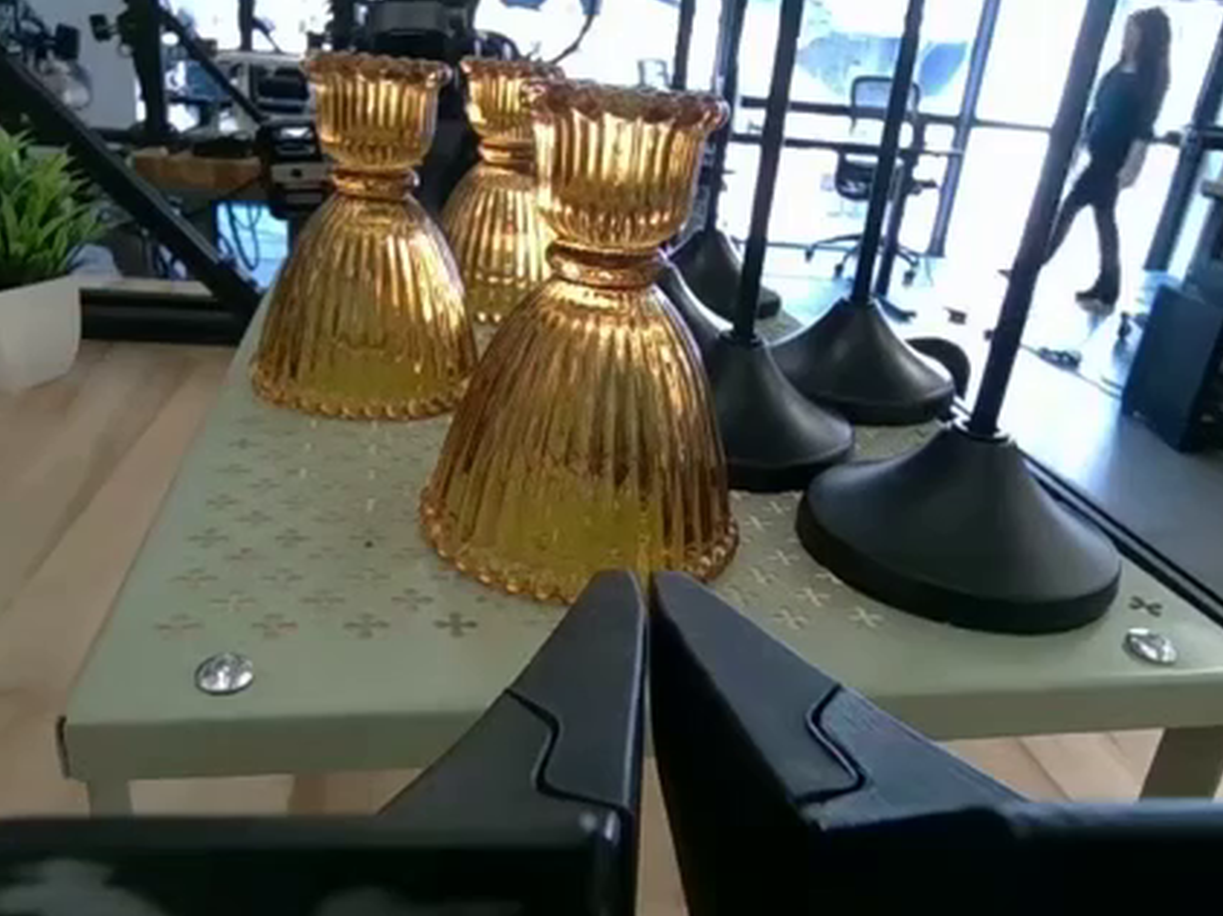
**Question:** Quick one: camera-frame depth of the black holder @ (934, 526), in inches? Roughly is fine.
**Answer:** 8 inches

